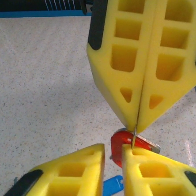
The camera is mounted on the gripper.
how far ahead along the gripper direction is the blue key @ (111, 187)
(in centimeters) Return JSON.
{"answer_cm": 9.5}
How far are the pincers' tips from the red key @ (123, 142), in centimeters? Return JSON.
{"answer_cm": 1.2}
